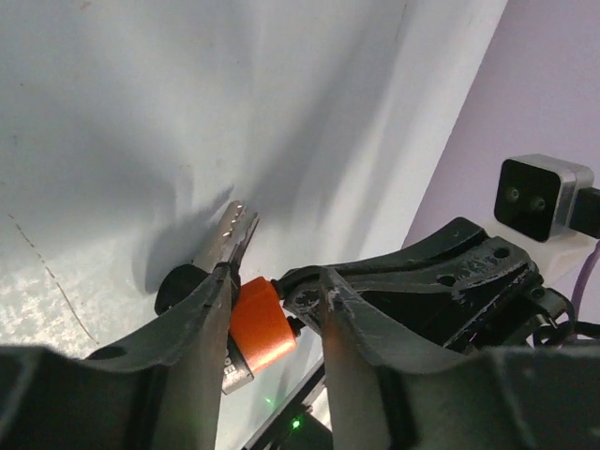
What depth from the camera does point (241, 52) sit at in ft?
0.42

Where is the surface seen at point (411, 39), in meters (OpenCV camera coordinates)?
(0.064, -0.108, 0.237)

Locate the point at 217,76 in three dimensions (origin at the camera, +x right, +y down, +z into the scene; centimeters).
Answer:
(-2.6, -4.6, 12.4)

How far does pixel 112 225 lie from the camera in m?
0.12

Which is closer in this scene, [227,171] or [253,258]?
[227,171]

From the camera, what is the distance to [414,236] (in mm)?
613

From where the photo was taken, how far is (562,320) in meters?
0.21

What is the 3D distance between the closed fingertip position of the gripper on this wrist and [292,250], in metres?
0.10

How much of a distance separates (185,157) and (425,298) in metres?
0.13

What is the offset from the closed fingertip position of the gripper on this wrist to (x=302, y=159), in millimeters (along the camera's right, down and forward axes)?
(10, -51, 49)

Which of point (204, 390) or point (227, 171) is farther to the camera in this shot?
point (227, 171)

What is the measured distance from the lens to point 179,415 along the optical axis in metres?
0.07

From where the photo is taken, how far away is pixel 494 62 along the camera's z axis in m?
0.46

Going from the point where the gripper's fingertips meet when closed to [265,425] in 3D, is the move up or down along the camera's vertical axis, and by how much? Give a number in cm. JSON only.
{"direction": "down", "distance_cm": 19.5}

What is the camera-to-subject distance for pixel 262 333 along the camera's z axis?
178 millimetres

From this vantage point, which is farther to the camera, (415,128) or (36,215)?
(415,128)

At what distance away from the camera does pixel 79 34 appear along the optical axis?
83 millimetres

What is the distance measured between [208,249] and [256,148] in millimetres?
46

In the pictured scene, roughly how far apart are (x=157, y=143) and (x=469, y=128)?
1.547 ft

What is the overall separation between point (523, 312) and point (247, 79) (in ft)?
0.57

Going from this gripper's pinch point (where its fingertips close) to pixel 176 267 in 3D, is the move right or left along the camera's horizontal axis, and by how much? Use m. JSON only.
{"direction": "left", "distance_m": 0.039}

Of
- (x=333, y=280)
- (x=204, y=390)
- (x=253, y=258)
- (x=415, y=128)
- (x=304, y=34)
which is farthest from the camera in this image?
(x=415, y=128)

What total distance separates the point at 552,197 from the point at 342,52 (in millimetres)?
136

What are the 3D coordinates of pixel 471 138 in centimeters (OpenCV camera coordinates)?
(21.1, -10.8, 51.0)

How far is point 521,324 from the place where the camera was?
205 mm

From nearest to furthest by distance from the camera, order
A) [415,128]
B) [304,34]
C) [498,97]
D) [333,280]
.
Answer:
1. [333,280]
2. [304,34]
3. [415,128]
4. [498,97]

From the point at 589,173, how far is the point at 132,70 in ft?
0.76
